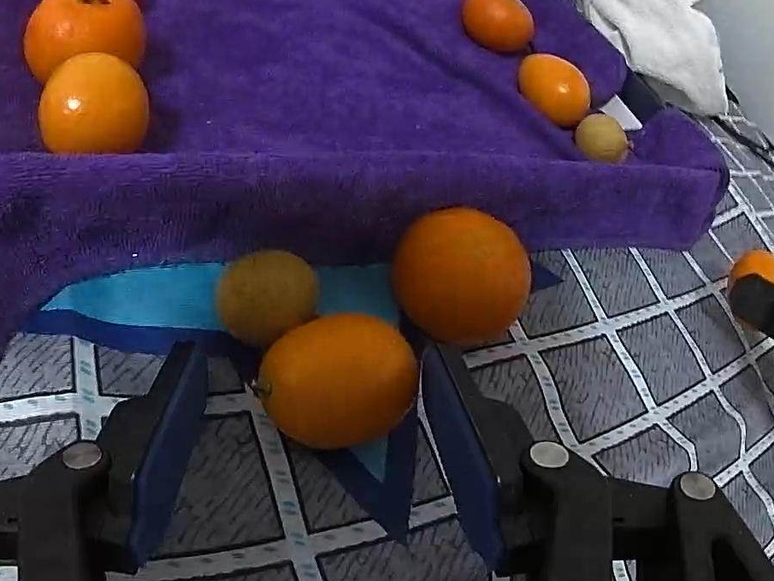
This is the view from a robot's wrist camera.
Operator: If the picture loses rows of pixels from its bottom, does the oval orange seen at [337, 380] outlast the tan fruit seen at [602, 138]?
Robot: no
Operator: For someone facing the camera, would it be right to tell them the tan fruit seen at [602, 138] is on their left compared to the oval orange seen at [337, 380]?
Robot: yes
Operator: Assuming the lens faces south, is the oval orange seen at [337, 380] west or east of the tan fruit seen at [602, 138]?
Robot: east
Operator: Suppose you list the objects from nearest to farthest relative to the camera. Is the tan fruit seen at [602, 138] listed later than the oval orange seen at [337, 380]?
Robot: yes
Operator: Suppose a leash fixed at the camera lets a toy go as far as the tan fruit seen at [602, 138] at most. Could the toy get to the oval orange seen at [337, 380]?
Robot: yes
